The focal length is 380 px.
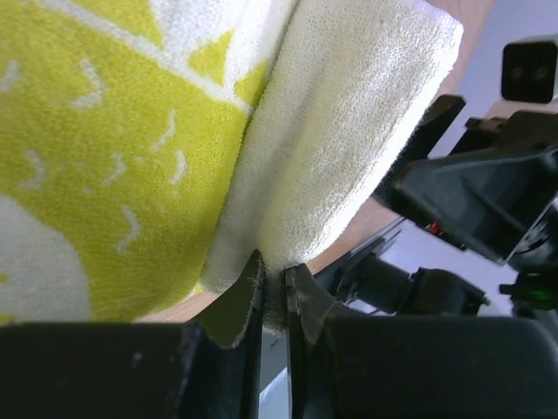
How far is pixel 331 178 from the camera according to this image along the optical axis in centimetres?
13.4

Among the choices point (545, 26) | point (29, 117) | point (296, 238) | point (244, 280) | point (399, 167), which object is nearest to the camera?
point (29, 117)

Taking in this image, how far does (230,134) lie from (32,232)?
0.237 feet

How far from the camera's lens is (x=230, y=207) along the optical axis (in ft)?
0.508

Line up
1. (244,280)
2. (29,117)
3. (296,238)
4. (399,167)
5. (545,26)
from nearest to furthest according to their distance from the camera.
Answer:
(29,117)
(244,280)
(296,238)
(399,167)
(545,26)

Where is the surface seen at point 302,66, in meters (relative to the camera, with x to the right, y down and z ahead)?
(0.009, -0.053, 0.138)

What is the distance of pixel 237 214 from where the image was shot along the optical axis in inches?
6.09

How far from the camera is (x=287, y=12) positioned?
13.6 centimetres

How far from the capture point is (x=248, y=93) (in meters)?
0.140

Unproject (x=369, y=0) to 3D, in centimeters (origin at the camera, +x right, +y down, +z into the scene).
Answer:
(3.1, -7.1, 12.6)

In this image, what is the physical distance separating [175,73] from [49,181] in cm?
4.7

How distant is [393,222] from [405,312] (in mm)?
244

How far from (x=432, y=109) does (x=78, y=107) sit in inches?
10.69

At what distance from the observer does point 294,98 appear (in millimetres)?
141

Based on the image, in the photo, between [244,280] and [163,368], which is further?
[244,280]

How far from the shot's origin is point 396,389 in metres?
0.030

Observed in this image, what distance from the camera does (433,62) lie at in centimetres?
12.5

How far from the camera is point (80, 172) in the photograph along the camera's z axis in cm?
10.1

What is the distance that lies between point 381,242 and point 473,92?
33.8 cm

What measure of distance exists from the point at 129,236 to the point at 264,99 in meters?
0.071

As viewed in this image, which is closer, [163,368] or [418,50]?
[163,368]

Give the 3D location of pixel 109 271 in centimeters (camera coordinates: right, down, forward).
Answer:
(-5.5, 2.0, 12.3)

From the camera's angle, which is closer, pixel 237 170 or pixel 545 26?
pixel 237 170
